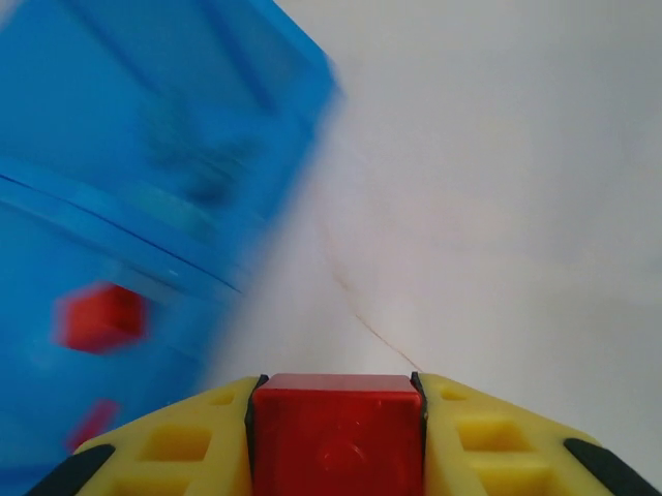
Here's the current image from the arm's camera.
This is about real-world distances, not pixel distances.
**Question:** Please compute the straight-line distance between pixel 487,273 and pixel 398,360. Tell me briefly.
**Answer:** Around 7.0 centimeters.

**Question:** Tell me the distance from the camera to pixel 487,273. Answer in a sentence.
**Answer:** The camera is 22.9 centimeters from pixel 487,273.

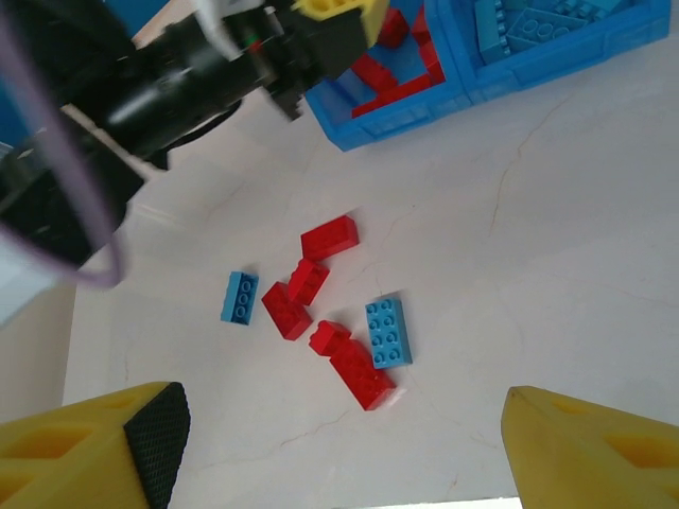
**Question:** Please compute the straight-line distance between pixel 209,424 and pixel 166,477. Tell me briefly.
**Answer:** Around 48.4 centimeters.

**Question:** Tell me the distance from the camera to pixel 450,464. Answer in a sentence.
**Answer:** The camera is 35.1 centimeters from pixel 450,464.

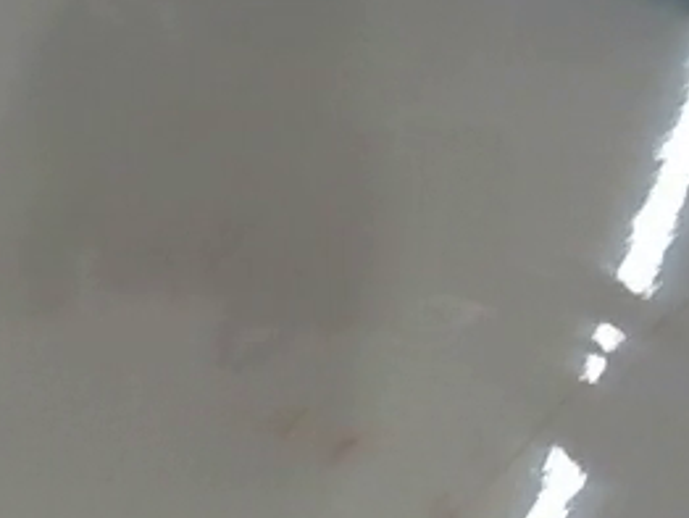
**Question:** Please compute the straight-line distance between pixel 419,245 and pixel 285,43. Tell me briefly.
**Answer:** Around 3.7 centimeters.

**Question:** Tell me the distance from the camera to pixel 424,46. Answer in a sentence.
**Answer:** The camera is 15.7 centimeters from pixel 424,46.

